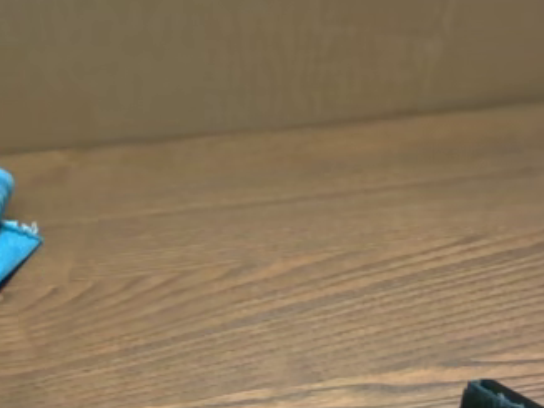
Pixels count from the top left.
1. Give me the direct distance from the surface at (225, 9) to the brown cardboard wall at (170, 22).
57 mm
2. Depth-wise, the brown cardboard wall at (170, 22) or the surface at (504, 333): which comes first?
the surface at (504, 333)
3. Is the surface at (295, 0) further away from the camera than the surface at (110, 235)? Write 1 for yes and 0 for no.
1
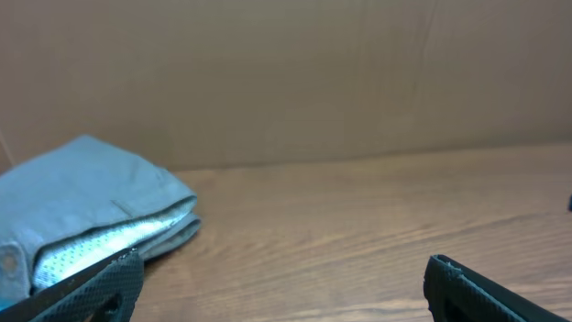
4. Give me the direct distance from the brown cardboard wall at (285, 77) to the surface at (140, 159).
292 mm
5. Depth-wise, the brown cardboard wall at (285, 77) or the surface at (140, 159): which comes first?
the surface at (140, 159)
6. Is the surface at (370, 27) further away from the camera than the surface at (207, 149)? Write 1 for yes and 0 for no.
0
